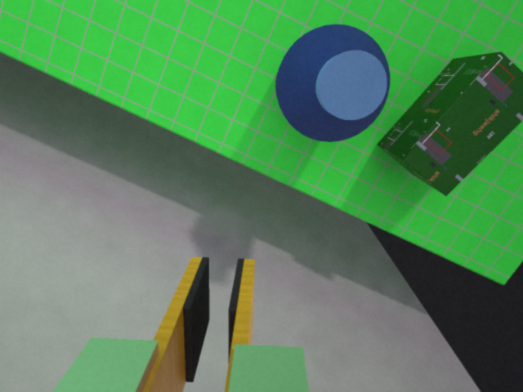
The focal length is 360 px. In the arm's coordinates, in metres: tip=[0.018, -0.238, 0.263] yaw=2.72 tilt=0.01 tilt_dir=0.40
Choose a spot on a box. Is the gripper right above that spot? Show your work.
Box: pixel (461, 118)
Spot straight below the gripper: (257, 150)
Offset right in the image ≈ 0.156 m
Offset up in the image ≈ 0.043 m
Image right, in the arm's axes = (cos(yaw), sin(yaw)) = (cos(2.72), sin(2.72)) = (-0.912, 0.409)
Image up, in the arm's axes = (-sin(yaw), cos(yaw)) = (-0.409, -0.912)
Move = offset right × image right + offset up × image up = 0.156 × (-0.912, 0.409) + 0.043 × (-0.409, -0.912) = (-0.160, 0.025) m
Target = tip + move = (0.018, -0.238) + (-0.160, 0.025) = (-0.142, -0.213) m
Distance to move = √((-0.160)² + 0.025²) = 0.162 m
Lined up (within 0.02 m)? 0.162 ≥ 0.02, so no
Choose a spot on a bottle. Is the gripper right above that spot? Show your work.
Bottle: pixel (337, 83)
Spot straight below the gripper: (257, 150)
Offset right in the image ≈ 0.042 m
Offset up in the image ≈ 0.065 m
Image right, in the arm's axes = (cos(yaw), sin(yaw)) = (cos(2.72), sin(2.72)) = (-0.912, 0.409)
Image up, in the arm's axes = (-sin(yaw), cos(yaw)) = (-0.409, -0.912)
Move = offset right × image right + offset up × image up = 0.042 × (-0.912, 0.409) + 0.065 × (-0.409, -0.912) = (-0.065, -0.042) m
Target = tip + move = (0.018, -0.238) + (-0.065, -0.042) = (-0.047, -0.280) m
Distance to move = √((-0.065)² + (-0.042)²) = 0.077 m
Lined up (within 0.02 m)? 0.077 ≥ 0.02, so no
